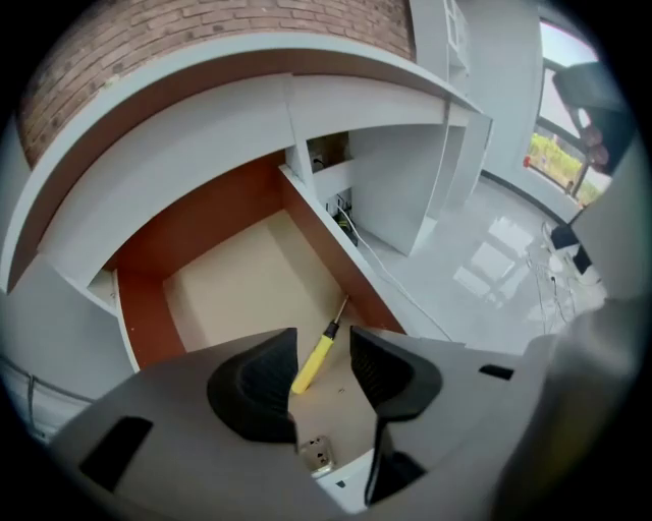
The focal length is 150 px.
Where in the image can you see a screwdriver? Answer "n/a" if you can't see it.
(313,367)
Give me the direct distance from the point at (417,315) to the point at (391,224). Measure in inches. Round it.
approx. 18 inches
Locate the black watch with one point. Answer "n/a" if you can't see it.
n/a
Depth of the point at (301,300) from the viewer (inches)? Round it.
approx. 9 inches
